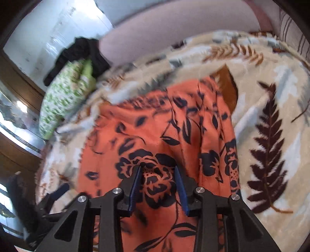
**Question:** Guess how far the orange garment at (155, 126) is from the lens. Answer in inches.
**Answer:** Relative to the camera, the orange garment at (155, 126) sits at a depth of 5.5in.

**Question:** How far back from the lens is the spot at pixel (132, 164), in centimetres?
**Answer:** Seen from the camera, the spot at pixel (132, 164) lies at a depth of 12.0cm.

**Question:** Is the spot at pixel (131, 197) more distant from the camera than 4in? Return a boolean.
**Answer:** false

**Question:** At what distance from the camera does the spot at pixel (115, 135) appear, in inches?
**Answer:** The spot at pixel (115, 135) lies at roughly 6.2in from the camera.

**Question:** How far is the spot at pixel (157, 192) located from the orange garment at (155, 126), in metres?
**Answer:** The distance from the spot at pixel (157, 192) to the orange garment at (155, 126) is 0.074m.

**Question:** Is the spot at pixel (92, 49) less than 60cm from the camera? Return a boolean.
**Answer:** true

